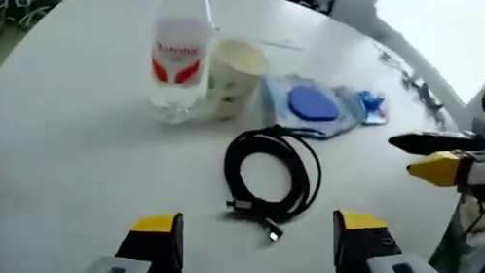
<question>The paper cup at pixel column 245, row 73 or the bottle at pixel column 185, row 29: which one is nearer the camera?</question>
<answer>Closer: the bottle</answer>
